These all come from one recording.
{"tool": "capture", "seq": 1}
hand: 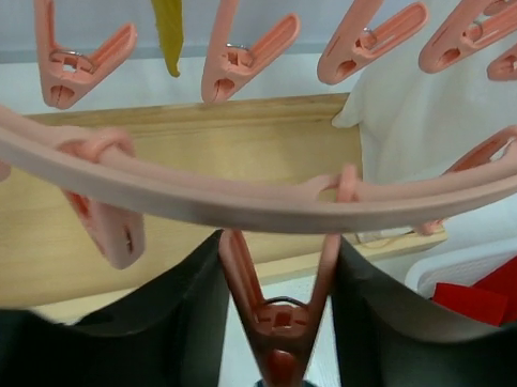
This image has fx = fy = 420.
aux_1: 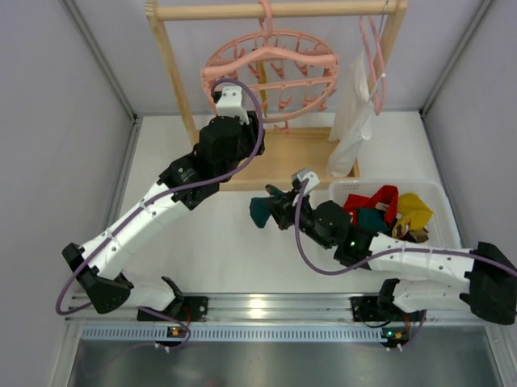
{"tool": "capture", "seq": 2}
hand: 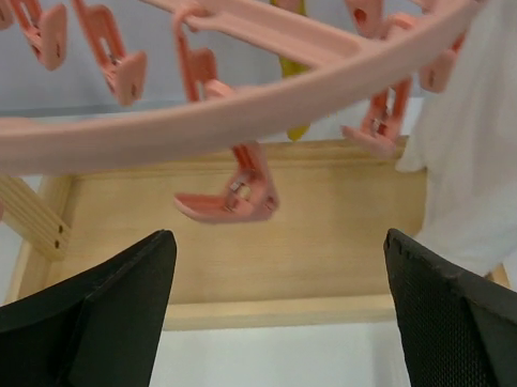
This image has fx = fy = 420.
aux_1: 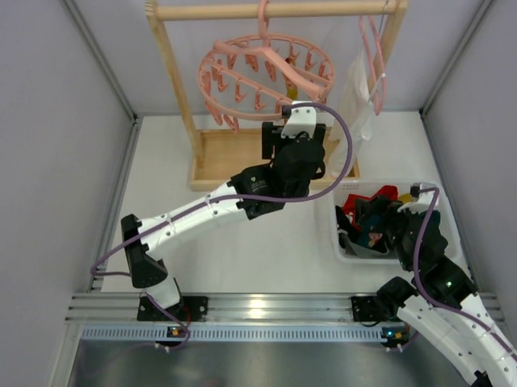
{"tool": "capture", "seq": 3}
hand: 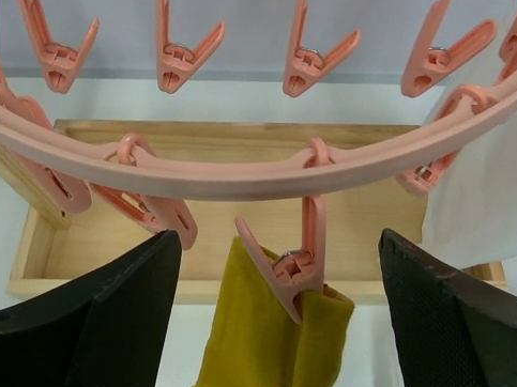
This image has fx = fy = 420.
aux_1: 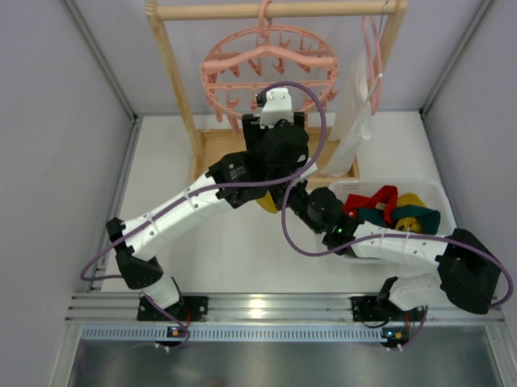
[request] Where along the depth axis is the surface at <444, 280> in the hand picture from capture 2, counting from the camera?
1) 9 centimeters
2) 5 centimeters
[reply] 1
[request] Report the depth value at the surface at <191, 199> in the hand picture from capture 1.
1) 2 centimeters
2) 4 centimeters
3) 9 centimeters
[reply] 3
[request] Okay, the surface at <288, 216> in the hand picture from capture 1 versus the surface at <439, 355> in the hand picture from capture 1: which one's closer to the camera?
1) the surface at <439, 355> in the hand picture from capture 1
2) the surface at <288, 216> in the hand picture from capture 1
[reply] 1
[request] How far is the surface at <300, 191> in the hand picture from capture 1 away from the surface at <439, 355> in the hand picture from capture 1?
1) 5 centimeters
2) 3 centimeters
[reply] 1
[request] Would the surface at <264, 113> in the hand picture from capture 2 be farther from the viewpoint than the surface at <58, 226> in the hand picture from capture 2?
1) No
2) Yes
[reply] 1
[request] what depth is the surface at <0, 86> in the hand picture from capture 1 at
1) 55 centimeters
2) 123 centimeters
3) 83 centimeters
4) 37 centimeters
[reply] 1
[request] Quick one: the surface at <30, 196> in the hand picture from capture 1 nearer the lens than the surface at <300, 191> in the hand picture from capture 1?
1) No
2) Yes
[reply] 1
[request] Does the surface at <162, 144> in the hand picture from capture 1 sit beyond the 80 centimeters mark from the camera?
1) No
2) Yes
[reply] 1
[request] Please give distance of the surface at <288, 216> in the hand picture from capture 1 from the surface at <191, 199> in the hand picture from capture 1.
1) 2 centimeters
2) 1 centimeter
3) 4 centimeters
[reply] 1
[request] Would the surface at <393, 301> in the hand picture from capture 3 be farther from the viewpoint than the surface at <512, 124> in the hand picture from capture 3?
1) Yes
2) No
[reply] 2
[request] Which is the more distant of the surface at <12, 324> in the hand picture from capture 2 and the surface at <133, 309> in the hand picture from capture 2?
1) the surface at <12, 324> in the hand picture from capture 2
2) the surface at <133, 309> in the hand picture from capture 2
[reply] 2
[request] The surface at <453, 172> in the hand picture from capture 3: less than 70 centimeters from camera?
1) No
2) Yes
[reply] 2
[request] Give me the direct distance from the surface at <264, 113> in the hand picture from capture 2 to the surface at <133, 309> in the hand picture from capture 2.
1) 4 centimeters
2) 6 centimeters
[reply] 2
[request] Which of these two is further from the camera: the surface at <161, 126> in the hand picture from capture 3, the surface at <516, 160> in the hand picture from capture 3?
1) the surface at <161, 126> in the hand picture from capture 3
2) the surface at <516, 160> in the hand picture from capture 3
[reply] 1
